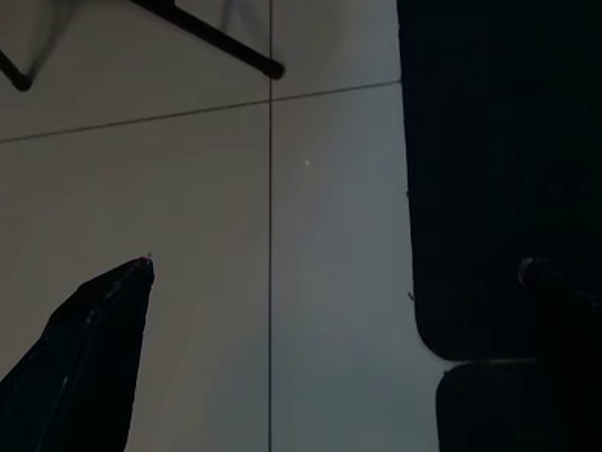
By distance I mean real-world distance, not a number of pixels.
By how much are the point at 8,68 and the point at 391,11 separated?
1.980 feet

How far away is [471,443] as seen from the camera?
684 millimetres

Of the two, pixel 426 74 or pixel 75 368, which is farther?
pixel 426 74

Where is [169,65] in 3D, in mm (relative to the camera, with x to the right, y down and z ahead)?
(-206, -251, 946)

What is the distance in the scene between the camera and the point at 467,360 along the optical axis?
2.331ft

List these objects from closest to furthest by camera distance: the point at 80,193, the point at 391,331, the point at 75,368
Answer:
1. the point at 75,368
2. the point at 391,331
3. the point at 80,193

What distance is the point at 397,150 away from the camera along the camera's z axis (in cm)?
81.1

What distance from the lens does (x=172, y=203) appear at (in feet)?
2.880

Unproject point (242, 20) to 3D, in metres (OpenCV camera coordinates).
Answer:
(-0.090, -0.315, 0.932)

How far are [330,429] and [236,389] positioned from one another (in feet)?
0.427

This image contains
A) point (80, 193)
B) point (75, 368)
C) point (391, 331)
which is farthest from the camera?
point (80, 193)

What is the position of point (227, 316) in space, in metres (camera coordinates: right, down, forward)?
(-0.098, 0.119, 0.814)

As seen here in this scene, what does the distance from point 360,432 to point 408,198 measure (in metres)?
0.293

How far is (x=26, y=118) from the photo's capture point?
0.996 metres

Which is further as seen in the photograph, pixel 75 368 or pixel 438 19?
pixel 438 19

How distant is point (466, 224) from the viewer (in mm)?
757

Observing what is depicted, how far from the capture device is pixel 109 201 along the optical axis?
90.5 centimetres

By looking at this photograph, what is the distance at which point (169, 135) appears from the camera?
2.987 feet

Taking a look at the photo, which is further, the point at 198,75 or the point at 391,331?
the point at 198,75

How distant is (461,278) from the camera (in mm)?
740

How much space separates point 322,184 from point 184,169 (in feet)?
0.683

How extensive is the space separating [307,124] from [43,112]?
0.453m

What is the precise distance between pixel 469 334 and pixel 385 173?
0.231 meters
